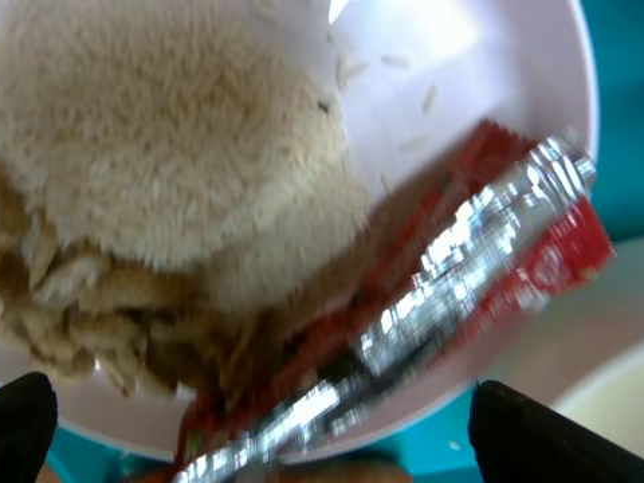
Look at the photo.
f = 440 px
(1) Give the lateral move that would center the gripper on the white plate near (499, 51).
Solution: 0.056 meters right to line up with the white plate near (499, 51).
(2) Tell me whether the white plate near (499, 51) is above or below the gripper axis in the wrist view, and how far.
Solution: The white plate near (499, 51) is 0.068 meters up.
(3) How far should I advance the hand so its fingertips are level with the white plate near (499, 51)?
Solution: Estimated 0.040 meters.
